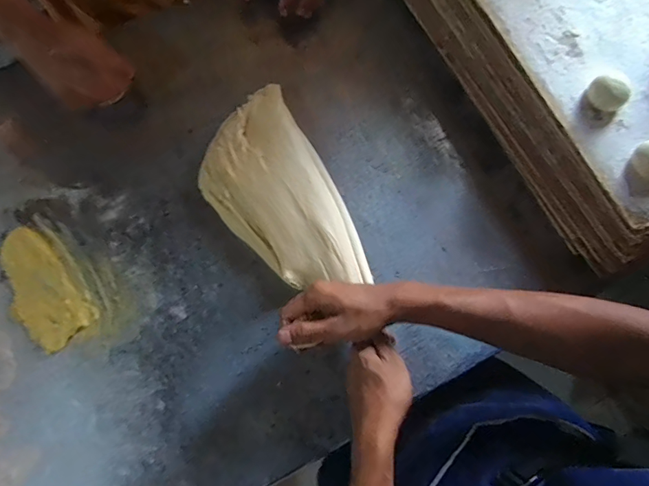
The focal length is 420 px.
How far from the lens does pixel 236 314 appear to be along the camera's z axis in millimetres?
518

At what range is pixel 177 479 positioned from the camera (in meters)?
0.469

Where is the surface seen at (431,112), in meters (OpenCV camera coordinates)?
(0.151, -0.183, 0.589)

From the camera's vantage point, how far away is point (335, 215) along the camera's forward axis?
1.710 feet

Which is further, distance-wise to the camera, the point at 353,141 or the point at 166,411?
the point at 353,141

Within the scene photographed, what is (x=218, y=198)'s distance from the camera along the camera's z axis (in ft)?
1.739

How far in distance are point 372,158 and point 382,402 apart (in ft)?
1.036

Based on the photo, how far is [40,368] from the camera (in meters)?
0.496

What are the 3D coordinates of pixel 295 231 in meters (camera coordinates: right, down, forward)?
(-0.033, -0.014, 0.507)

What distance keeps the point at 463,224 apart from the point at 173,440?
43.6 centimetres

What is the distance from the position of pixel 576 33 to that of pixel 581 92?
0.080 metres

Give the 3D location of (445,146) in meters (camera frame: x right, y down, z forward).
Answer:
(0.168, -0.133, 0.577)

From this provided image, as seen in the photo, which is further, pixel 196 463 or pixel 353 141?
pixel 353 141

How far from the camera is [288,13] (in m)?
0.605

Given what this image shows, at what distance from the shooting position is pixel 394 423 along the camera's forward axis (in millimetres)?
386

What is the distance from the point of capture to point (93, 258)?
1.717 ft

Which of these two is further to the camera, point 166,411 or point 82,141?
point 82,141

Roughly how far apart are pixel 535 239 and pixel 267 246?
0.355 metres

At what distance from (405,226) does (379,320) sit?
173 mm

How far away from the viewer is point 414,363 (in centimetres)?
50.8

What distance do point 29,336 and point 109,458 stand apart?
0.171 m
